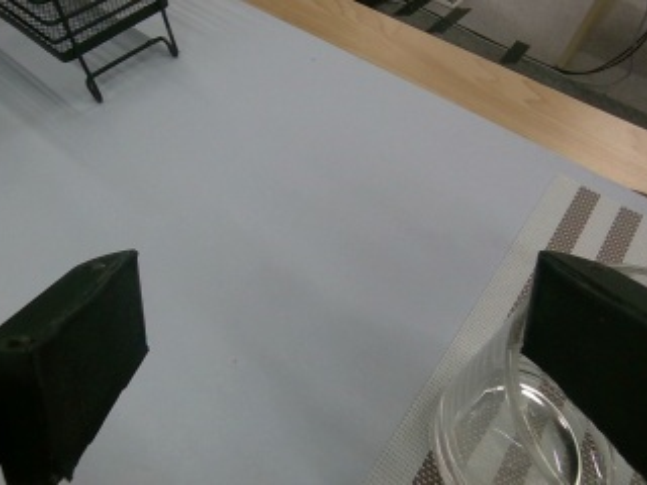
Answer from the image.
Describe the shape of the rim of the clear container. round
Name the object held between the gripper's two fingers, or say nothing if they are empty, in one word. nothing
Estimate depth: the bowl seen at x=498, y=425. 182mm
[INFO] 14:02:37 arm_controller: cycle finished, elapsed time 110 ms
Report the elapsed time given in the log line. 110 ms
Judging from the image, how far is pixel x=126, y=213 from pixel x=81, y=91? 108mm
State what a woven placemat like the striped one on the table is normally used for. It is used to protect a table under dishes during a meal.
